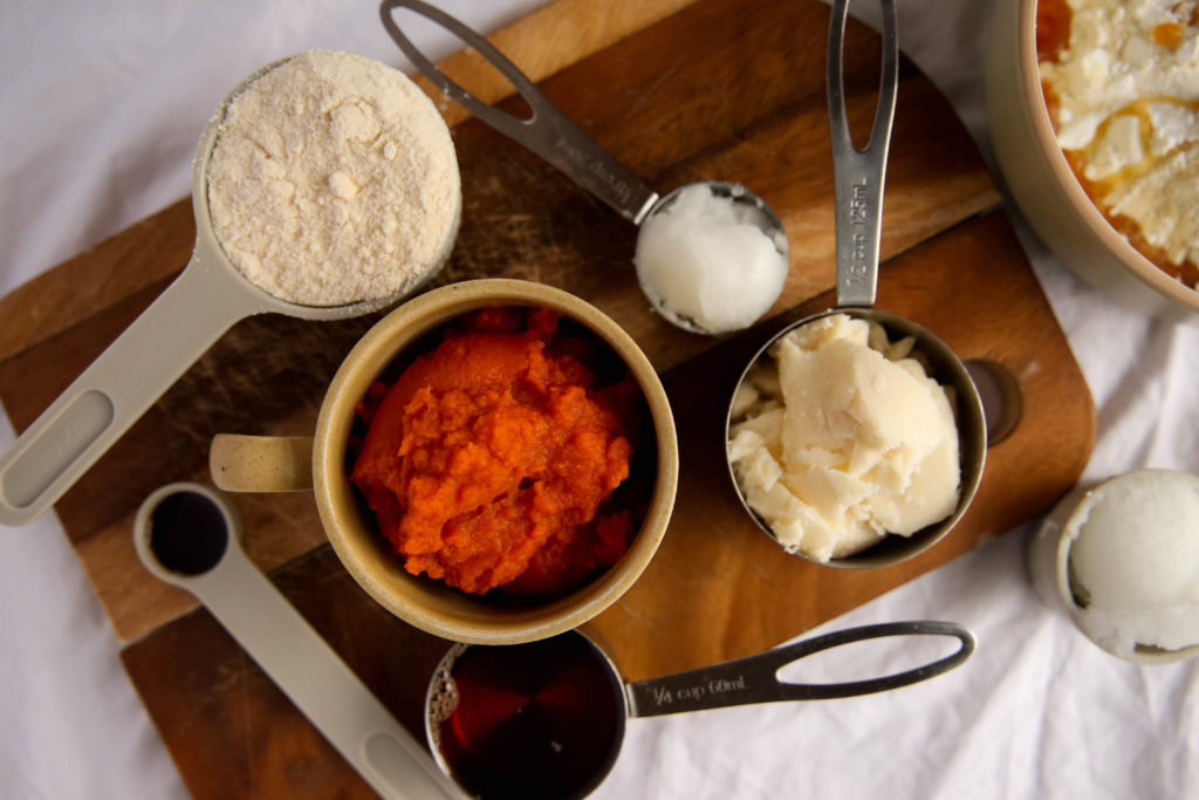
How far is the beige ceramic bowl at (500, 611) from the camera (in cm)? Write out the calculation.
Endpoints: (310, 462), (678, 462)
Physical size ~ 9.2 cm
Size in pixels = 678 - 310 = 368 px
Focal length ~ 1210 px
Depth = focal length * physical size / size in pixels = 1210 * 9.2 / 368 = 30.2 cm
